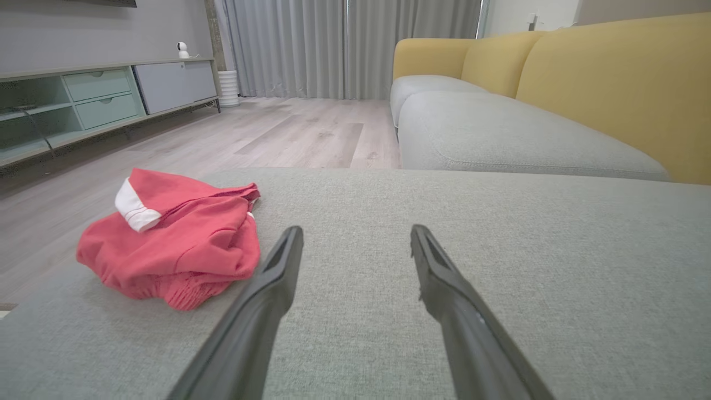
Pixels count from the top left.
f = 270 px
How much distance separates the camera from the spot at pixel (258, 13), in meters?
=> Roughly 3.18 meters.
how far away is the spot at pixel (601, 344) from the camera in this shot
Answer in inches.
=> 7 inches.
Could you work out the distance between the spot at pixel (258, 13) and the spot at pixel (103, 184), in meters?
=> They're about 2.96 meters apart.
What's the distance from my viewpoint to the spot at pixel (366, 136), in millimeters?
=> 1985 millimeters.
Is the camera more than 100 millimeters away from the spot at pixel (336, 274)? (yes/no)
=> Yes
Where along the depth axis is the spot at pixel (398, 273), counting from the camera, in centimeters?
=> About 22 centimeters from the camera.
